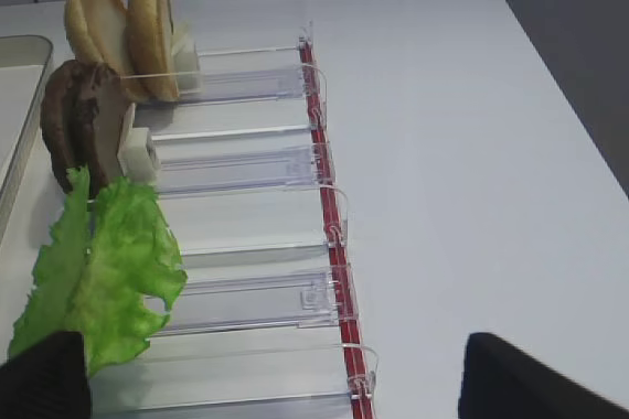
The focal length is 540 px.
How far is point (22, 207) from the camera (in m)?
0.39
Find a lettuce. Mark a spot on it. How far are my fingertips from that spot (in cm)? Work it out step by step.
Where the fingertips would meet: pixel (276, 358), depth ~ 12.2 cm
Lettuce: pixel (93, 280), depth ~ 27.3 cm
Forward = object depth - fingertip depth = 27.3 - 12.2 = 15.1 cm
Right of the fingertips ~ -9.3 cm
Down from the fingertips ~ -0.9 cm
Straight-line distance = sqrt(forward**2 + right**2 + down**2) = sqrt(15.1**2 + (-9.3)**2 + (-0.9)**2) = 17.8 cm
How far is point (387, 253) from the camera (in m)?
0.35
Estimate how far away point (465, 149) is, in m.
0.41
